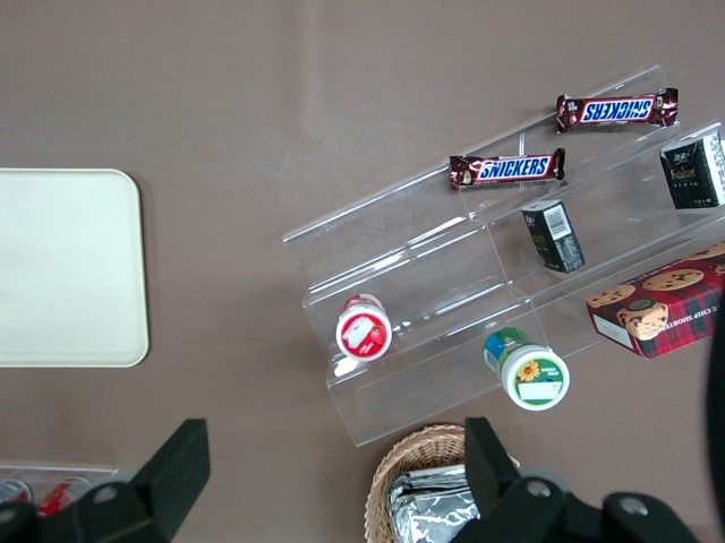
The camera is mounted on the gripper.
[request] Where along the depth axis is point (270, 190), counting from the camera?
[1] 27.7 centimetres
[2] 13.4 centimetres
[3] 118.9 centimetres
[4] 57.4 centimetres
[reply] 4
[request] Estimate the camera's range to point (583, 70).
[1] 55.9 centimetres
[2] 34.6 centimetres
[reply] 1
[request] At what distance from the camera does point (487, 510) appear?
[1] 11.5 centimetres
[2] 23.7 centimetres
[reply] 1
[request] Estimate depth: point (333, 54).
[1] 55.4 centimetres
[2] 27.7 centimetres
[3] 110.9 centimetres
[reply] 1
[request] Could you check if point (198, 126) is closer to the camera than 30 centimetres?
[1] No
[2] Yes
[reply] 1
